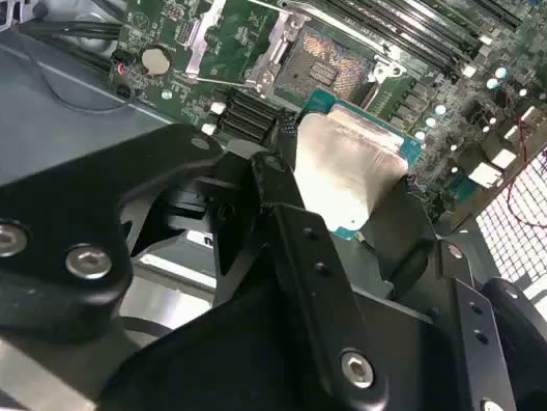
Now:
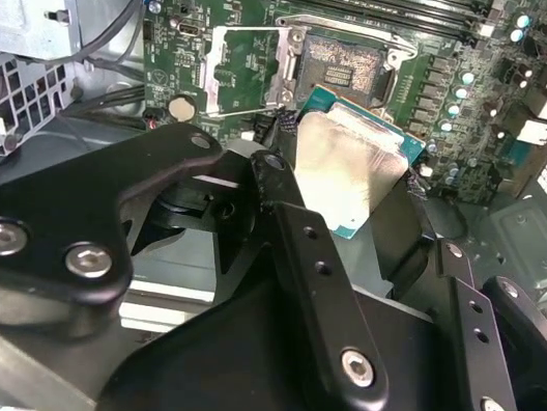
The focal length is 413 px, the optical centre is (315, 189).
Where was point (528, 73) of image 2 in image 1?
[493, 120]
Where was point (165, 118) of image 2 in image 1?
[134, 66]
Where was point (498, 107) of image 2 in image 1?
[459, 144]
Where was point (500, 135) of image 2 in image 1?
[454, 170]
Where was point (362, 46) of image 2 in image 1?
[353, 51]
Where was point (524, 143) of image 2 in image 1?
[472, 182]
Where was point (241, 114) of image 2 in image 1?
[216, 83]
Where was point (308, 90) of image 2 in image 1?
[291, 80]
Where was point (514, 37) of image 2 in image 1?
[489, 85]
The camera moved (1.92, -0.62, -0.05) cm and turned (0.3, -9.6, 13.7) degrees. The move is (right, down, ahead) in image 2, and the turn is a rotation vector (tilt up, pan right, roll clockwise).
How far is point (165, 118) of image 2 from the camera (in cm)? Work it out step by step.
Match in image 1: (134, 66)
Lens distortion: small
Without the rotation = (134, 66) rotated by (-0.3, 9.6, -13.7) degrees = (189, 111)
Shift in x = 189 − 165 = 24 px
Pixels from centre = 189 − 315 = -126 px
Depth = (focal length × move right − pixels from centre × move ahead) ÷ shift = (413 × 1.92 − (-126) × (-0.05)) ÷ 24 = (792.96 − 6.3) ÷ 24 = 786.66 ÷ 24 = 32.8 cm
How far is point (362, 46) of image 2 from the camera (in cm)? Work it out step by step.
Match in image 1: (353, 51)
Lens distortion: small
Without the rotation = (353, 51) rotated by (-0.3, 9.6, -13.7) degrees = (389, 37)
Shift in x = 389 − 362 = 27 px
Pixels from centre = 389 − 315 = 74 px
Depth = (focal length × move right − pixels from centre × move ahead) ÷ shift = (413 × 1.92 − 74 × (-0.05)) ÷ 27 = (792.96 − (-3.7)) ÷ 27 = 796.66 ÷ 27 = 29.5 cm
